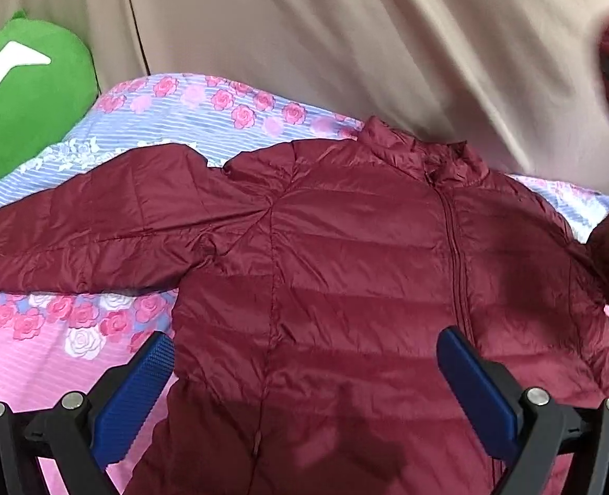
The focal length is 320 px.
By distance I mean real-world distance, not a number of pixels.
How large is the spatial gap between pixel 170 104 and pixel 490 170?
0.472 meters

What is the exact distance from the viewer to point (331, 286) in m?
0.274

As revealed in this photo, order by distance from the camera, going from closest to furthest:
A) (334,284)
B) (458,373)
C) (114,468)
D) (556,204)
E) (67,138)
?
(458,373) < (114,468) < (334,284) < (67,138) < (556,204)

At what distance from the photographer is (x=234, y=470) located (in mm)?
151

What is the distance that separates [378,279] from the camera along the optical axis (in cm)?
28.6

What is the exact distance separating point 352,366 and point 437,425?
0.079 m

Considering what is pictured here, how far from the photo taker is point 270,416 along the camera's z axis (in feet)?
0.601

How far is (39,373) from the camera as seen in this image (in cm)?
18.0

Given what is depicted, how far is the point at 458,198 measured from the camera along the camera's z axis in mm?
363

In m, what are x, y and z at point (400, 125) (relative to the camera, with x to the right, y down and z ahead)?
(0.149, -0.187, 0.459)

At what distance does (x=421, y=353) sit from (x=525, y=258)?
20.1 cm

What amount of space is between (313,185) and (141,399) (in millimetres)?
297

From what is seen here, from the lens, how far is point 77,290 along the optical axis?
243mm

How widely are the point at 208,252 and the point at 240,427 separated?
0.514 feet

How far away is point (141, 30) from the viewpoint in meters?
0.366

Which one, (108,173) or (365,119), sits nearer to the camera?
(108,173)

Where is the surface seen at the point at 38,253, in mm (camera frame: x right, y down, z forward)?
(-265, 8, 242)

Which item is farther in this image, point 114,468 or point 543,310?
point 543,310

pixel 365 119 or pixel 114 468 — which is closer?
pixel 114 468

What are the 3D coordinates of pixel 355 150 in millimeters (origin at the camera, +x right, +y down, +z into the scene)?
(67, -126, 402)

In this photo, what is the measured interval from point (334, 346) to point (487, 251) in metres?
0.215

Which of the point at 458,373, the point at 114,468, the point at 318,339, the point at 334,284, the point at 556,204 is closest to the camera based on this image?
the point at 458,373

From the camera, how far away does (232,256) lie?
274mm
